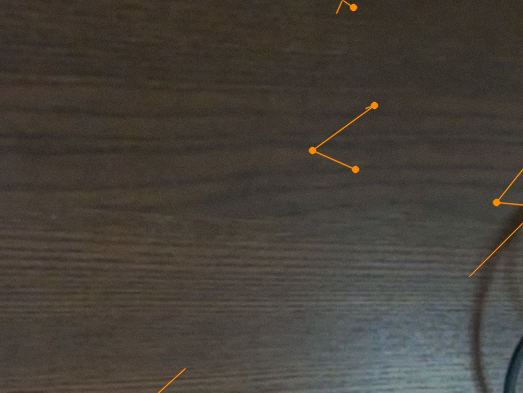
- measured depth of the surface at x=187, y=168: 183 millimetres.
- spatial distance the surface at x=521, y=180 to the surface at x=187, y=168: 110 millimetres.
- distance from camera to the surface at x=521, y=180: 204 millimetres.
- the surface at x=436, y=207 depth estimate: 201 millimetres.
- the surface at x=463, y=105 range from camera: 191 millimetres.
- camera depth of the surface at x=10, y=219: 179 millimetres.
